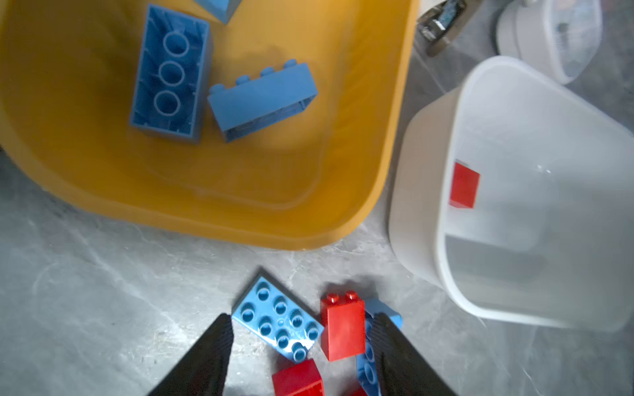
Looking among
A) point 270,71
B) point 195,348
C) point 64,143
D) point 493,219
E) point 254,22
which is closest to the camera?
point 195,348

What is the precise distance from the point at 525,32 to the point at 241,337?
0.357 m

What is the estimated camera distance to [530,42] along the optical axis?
211 millimetres

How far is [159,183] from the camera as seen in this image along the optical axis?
0.139 metres

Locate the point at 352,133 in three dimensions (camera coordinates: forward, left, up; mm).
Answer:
(151, -30, 41)

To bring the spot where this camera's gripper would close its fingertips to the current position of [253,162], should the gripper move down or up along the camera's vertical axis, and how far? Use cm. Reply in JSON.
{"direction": "up", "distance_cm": 7.5}

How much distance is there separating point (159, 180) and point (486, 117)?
28.1 cm

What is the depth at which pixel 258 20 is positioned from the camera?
0.159 meters

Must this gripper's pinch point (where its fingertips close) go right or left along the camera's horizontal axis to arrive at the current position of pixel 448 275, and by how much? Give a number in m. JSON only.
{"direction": "right", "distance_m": 0.086}

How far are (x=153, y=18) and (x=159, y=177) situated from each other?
0.083m

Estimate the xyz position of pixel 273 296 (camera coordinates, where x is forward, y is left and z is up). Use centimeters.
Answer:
(15.9, 2.5, -6.6)

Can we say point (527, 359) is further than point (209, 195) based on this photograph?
Yes

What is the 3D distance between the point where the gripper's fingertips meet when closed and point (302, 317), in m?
0.075

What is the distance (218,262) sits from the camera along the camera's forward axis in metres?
0.157

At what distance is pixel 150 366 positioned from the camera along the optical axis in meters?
0.143

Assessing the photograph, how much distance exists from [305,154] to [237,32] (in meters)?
0.092

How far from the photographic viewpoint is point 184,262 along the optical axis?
0.492ft

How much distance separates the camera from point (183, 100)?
13.7cm

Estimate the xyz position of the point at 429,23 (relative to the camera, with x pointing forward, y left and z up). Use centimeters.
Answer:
(19.9, -10.9, 14.8)

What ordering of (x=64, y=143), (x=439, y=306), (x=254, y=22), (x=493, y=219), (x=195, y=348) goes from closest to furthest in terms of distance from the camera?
(x=195, y=348) → (x=64, y=143) → (x=254, y=22) → (x=439, y=306) → (x=493, y=219)

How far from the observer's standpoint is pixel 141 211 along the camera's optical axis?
0.089 metres

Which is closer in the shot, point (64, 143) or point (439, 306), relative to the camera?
point (64, 143)

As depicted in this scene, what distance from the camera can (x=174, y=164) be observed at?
0.477ft

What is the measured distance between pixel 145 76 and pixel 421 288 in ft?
0.851

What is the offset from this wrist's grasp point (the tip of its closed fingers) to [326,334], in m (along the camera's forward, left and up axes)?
(0.073, -0.014, -0.047)

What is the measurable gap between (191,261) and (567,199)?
384mm
